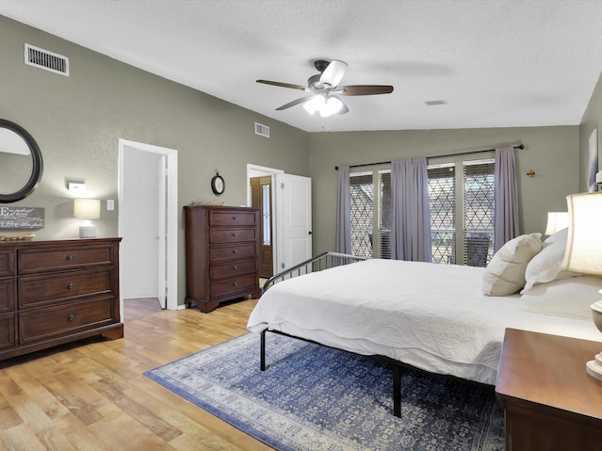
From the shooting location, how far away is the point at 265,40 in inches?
112

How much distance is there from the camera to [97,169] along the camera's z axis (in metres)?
3.48

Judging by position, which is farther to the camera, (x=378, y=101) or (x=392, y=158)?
(x=392, y=158)

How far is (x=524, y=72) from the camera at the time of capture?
9.37ft

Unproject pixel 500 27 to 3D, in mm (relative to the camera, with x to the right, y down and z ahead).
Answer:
(1321, -1309, 2230)

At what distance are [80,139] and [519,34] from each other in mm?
3847

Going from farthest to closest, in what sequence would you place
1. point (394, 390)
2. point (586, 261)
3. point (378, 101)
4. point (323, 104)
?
point (378, 101)
point (323, 104)
point (394, 390)
point (586, 261)

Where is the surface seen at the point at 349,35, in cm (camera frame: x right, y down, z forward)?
(38, -146, 259)

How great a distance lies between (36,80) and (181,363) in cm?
285

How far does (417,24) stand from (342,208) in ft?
12.8

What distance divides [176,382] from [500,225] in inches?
173

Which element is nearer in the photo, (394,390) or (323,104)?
(394,390)

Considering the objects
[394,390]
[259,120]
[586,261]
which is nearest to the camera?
[586,261]

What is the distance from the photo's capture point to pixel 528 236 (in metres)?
2.07

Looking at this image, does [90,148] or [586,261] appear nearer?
[586,261]

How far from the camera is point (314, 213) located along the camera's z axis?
6.51 metres

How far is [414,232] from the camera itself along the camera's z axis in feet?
17.3

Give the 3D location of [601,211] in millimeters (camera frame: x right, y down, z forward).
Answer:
(931, -44, 1044)

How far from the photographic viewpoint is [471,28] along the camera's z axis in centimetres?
228

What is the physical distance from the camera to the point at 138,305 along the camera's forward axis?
14.7 ft

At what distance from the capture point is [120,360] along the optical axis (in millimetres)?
2735

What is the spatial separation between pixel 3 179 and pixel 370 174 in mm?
4832

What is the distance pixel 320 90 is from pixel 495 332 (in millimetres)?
2562
